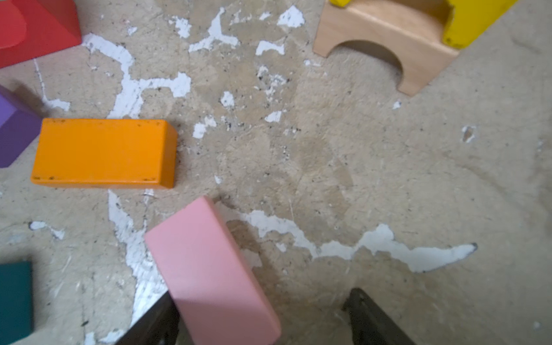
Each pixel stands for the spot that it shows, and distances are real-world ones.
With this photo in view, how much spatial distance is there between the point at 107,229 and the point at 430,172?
0.528 feet

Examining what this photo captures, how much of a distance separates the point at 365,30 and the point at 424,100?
0.050m

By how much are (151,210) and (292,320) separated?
0.268 ft

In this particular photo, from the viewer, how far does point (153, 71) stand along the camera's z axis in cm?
12.0

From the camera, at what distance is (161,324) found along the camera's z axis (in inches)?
2.97

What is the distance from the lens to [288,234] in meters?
0.105

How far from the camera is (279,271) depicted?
101 mm

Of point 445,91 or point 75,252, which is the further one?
point 445,91

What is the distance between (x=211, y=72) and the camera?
0.121 metres

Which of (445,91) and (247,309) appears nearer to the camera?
(247,309)

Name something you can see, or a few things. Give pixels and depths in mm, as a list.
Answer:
- pink block (212,281): 82 mm

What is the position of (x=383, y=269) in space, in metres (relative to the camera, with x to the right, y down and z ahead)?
(0.049, 0.042, 0.104)

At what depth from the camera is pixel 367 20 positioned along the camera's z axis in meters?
0.097

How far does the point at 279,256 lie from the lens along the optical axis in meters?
0.103

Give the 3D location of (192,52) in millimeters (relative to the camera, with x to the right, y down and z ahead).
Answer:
(-48, -64, 123)

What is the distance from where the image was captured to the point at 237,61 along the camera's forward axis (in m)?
0.123

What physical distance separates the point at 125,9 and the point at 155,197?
0.355 feet

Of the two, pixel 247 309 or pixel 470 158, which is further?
pixel 470 158
